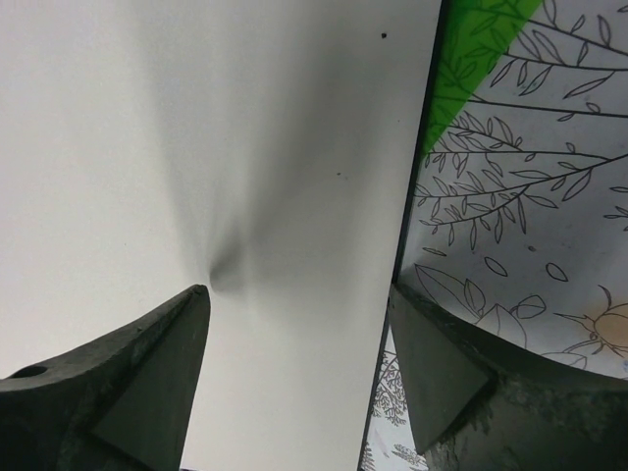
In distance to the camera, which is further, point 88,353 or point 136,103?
point 136,103

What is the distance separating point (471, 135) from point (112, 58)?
11.1cm

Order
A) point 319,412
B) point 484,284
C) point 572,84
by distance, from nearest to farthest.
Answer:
point 572,84 < point 484,284 < point 319,412

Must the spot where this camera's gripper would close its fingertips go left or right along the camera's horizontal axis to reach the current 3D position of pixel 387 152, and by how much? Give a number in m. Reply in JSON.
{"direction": "right", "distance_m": 0.027}

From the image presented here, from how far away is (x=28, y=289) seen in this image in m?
0.197

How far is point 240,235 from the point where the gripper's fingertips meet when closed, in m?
0.030

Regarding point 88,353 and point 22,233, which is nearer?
point 88,353

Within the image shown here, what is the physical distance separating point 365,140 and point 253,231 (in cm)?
5.2

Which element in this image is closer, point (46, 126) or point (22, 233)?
point (46, 126)

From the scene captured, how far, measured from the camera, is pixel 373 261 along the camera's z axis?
14.9 cm

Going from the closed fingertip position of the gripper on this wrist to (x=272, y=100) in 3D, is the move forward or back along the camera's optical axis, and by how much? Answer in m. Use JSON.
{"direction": "back", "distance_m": 0.022}

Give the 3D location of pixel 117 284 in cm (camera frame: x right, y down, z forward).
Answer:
(-8.6, 2.1, 18.1)

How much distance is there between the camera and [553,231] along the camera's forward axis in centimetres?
10.7

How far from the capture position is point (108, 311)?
19.3cm

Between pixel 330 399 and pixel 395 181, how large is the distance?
11.9 cm

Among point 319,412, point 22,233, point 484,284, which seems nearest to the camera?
point 484,284

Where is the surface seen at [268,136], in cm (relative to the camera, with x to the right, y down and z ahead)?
(-1.4, -3.1, 13.3)

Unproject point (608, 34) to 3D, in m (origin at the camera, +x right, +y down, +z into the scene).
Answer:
(0.057, -0.039, 0.084)

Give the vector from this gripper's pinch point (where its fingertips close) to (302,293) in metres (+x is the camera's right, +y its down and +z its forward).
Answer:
(0.001, 0.003, 0.016)

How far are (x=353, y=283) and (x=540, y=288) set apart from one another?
6.2 cm

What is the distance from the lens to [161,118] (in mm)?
139

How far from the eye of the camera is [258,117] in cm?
13.1

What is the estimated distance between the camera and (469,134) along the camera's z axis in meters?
0.111

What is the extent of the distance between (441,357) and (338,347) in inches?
3.45

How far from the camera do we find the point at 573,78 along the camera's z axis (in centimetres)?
9.1

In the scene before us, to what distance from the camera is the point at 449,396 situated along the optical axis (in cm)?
8.9

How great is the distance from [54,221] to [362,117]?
5.25 inches
